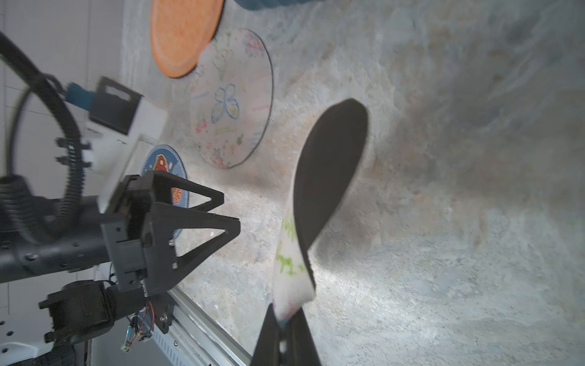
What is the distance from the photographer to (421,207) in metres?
0.18

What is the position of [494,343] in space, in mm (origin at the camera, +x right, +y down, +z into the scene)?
(164, 110, 159)

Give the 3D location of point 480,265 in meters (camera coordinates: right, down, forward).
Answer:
(0.157, 0.054, 0.162)

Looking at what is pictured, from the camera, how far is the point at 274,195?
0.27 meters

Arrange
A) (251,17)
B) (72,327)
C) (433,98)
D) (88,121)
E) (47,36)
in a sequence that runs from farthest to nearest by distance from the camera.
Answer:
(47,36) → (72,327) → (251,17) → (433,98) → (88,121)

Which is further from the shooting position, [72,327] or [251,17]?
[72,327]

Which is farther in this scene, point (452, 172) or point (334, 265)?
point (334, 265)

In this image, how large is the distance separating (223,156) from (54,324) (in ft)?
1.19

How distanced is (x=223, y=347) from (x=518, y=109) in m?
0.43

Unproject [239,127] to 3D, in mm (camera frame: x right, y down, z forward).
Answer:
(-65, -88, 298)

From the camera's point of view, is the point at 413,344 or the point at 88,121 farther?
the point at 413,344

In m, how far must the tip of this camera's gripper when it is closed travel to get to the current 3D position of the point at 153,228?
0.13

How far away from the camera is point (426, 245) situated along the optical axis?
7.16 inches

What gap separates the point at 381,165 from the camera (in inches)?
7.84

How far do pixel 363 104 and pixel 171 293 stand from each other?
0.46 meters

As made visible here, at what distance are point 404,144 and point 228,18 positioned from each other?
0.993ft

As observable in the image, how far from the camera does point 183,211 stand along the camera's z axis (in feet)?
0.60

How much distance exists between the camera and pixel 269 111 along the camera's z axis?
0.881 feet

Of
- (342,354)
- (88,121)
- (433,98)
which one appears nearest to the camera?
(88,121)

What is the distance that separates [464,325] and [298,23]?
326mm

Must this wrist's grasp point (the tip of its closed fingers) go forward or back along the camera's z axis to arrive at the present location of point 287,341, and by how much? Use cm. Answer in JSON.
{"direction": "back", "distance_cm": 2.7}

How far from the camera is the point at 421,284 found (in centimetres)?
18.4

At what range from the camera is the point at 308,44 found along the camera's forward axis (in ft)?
0.78

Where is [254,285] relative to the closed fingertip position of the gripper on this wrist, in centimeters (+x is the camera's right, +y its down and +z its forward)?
(-4.4, 7.4, 19.8)

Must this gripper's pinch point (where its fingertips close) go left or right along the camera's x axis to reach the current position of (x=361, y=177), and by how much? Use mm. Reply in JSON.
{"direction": "right", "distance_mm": 79}

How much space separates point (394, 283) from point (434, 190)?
3.49 inches

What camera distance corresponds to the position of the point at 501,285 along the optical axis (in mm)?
157
